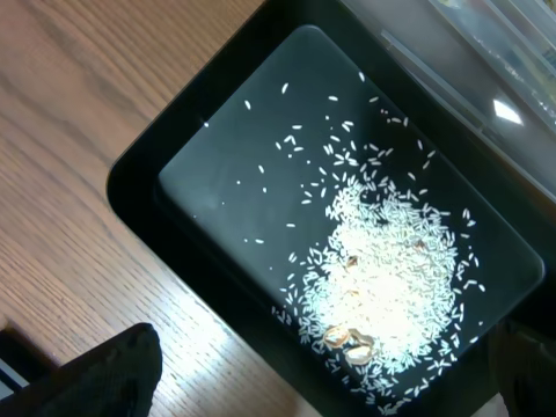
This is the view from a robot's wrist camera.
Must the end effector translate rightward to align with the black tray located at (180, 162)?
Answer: No
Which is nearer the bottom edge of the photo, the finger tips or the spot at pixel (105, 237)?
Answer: The finger tips are nearer the bottom of the photo than the spot at pixel (105, 237).
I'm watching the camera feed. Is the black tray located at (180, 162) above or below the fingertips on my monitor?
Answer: The black tray located at (180, 162) appears above the fingertips in the 2D image.
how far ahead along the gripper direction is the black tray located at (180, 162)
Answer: 185 millimeters in the pointing direction.
